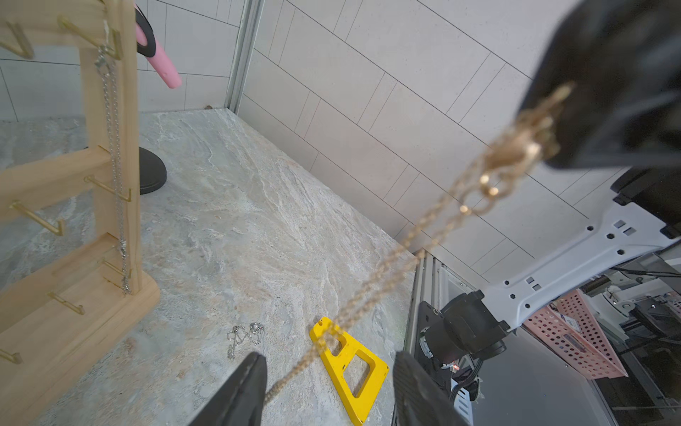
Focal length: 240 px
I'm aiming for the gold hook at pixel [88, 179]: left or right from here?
Left.
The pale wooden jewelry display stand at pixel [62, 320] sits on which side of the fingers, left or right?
Left.
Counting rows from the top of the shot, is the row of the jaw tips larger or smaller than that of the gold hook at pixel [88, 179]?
Larger.
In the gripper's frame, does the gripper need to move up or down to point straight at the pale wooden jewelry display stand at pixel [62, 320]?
Down.
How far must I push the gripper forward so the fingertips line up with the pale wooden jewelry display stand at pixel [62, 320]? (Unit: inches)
Approx. 4 in.
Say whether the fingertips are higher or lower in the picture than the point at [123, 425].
Higher.
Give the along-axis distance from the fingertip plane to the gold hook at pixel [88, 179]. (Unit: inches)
Approx. 4 in.
